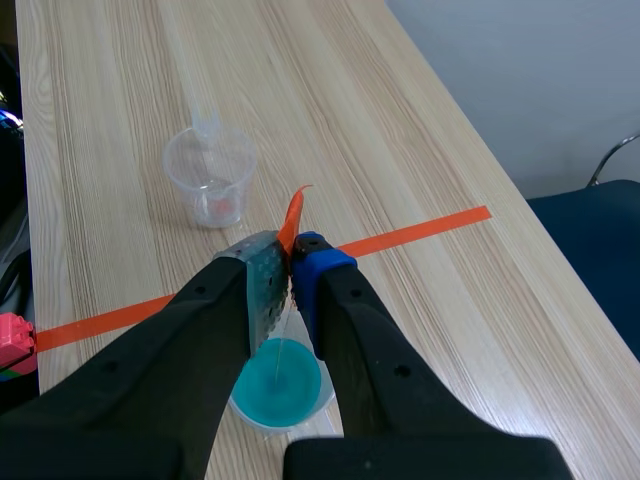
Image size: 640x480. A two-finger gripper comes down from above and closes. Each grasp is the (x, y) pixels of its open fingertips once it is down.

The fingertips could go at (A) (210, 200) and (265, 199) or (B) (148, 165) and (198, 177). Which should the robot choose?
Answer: B

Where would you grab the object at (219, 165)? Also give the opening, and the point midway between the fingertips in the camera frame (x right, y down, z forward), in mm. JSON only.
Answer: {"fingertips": [[217, 185], [259, 214]], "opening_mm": 56, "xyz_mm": [-91, -39, 404]}

